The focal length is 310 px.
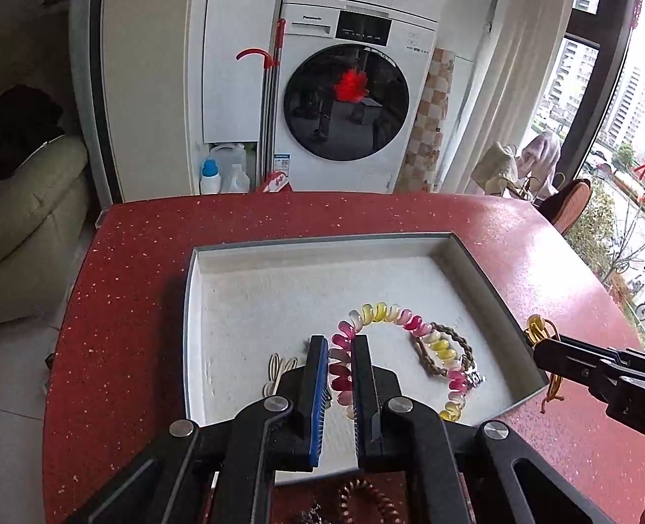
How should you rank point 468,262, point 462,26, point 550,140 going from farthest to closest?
point 462,26 → point 550,140 → point 468,262

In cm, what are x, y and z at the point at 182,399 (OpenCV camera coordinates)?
(-11.1, 10.7, 20.7)

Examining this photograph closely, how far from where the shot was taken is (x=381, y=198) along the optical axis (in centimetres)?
44.7

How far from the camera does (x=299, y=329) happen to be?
265 mm

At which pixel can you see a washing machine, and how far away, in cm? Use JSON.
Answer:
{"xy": [347, 100], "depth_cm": 106.1}

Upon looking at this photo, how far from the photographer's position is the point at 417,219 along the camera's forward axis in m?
0.419

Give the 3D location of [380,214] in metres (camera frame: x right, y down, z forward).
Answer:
(0.080, -0.065, 0.415)

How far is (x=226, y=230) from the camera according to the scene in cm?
35.5

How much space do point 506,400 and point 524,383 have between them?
0.027 metres

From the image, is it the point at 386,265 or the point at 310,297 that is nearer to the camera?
the point at 310,297

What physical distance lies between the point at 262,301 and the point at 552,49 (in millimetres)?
1197

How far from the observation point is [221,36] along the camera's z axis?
81.6cm

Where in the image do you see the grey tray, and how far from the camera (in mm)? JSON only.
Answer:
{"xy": [318, 244], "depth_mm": 309}

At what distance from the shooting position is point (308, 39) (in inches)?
33.88

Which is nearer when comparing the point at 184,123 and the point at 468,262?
the point at 468,262

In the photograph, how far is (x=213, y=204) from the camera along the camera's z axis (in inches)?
15.22

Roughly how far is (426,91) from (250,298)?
1.244 m

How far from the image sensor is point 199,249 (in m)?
0.276

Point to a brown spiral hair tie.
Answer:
[370, 513]

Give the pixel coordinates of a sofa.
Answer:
(4, 219)

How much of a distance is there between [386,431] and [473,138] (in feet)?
4.341
